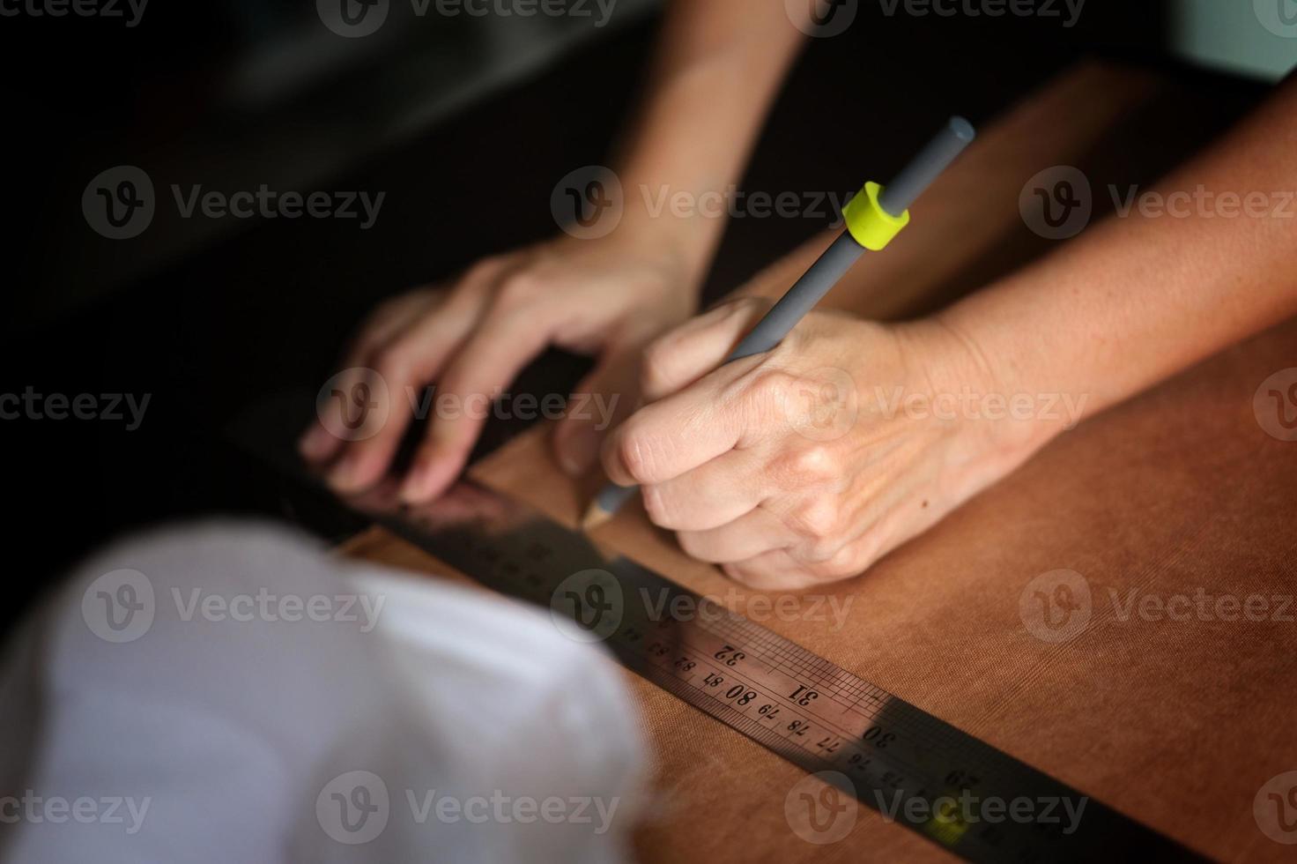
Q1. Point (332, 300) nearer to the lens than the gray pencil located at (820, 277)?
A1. no

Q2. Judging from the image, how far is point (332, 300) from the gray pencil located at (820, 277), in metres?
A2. 0.282 metres

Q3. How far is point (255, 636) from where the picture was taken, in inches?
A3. 20.0 inches

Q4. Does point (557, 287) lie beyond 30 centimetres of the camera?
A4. yes

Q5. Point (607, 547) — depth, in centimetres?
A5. 55.7 centimetres

